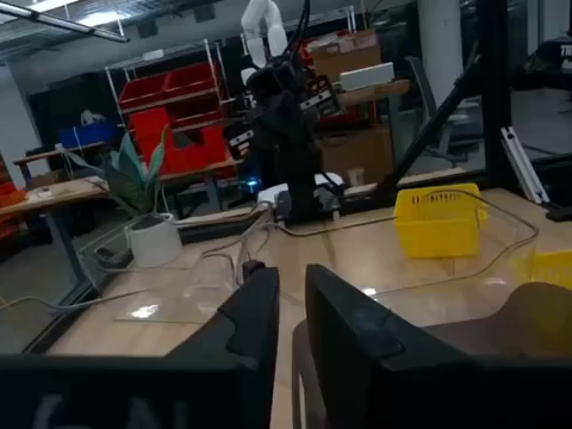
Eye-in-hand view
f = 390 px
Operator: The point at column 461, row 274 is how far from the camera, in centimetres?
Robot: Approx. 49.0 cm.
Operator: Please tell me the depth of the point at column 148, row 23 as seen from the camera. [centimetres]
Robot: Approx. 462.1 cm.
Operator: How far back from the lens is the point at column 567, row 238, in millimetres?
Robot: Approx. 524 mm.
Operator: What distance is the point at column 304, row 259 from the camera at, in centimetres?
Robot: Approx. 62.1 cm.
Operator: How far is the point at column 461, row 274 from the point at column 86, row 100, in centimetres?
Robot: Approx. 526.0 cm.
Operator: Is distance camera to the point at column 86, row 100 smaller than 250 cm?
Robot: Nope.
